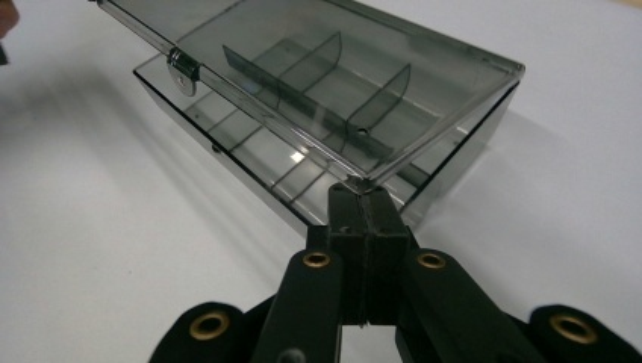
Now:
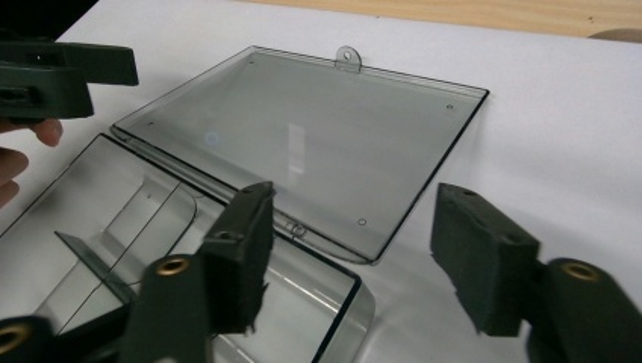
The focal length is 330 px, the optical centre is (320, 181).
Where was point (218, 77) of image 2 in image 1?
out of view
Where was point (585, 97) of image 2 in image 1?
out of view
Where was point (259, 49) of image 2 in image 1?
out of view
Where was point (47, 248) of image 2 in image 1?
hidden
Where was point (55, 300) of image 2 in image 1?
[202, 103]
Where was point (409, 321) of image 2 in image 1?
[512, 152]
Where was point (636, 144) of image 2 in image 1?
out of view
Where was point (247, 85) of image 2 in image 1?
out of view
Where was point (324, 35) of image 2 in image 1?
out of view
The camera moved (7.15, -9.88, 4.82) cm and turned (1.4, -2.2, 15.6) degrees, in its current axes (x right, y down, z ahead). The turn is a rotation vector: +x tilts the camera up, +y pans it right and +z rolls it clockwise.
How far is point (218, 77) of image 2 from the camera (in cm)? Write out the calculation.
Match in image 1: out of view, so can't triangulate
Depth by eye ≈ 26.4 cm
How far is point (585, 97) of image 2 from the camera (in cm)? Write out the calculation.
Match in image 1: out of view, so can't triangulate
Depth by eye ≈ 15.9 cm
